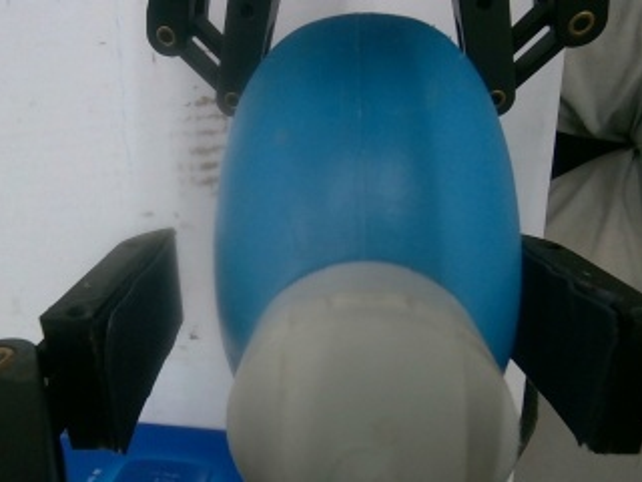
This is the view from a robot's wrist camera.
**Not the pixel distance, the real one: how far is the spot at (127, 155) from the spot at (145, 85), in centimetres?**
approximately 5.2 centimetres

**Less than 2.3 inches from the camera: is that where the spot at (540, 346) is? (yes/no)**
no

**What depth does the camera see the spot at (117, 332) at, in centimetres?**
approximately 8.4 centimetres

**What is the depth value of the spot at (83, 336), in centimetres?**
approximately 7.7 centimetres

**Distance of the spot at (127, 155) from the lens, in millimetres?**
approximately 314 millimetres

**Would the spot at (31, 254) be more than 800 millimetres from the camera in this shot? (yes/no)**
no

